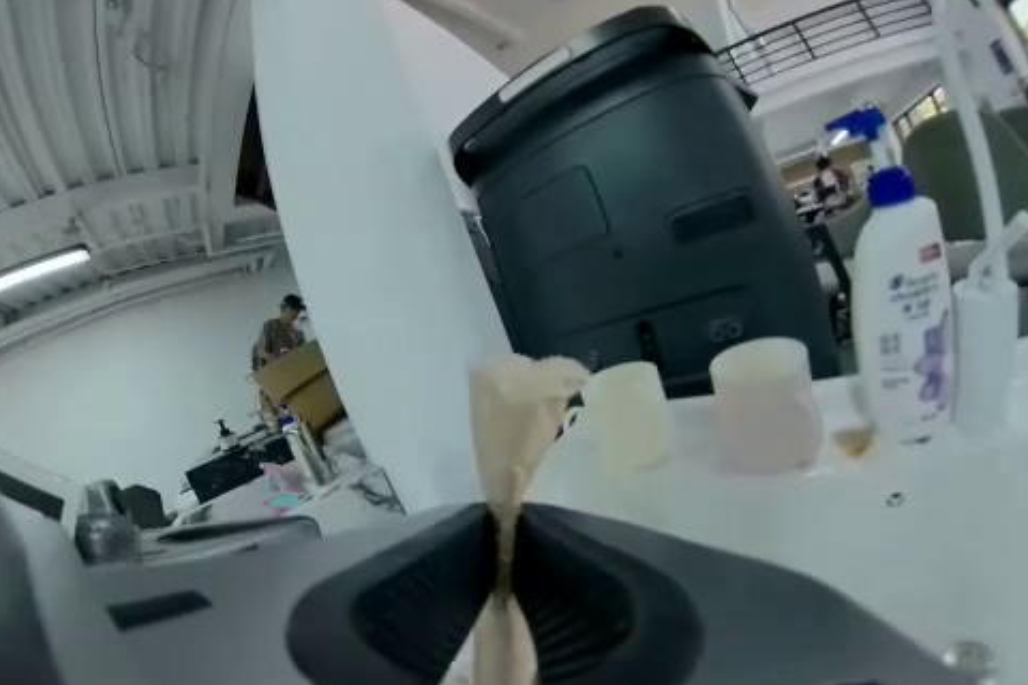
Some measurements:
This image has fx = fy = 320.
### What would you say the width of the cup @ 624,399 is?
Approx. 0.086 m

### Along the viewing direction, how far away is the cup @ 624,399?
Approx. 0.302 m

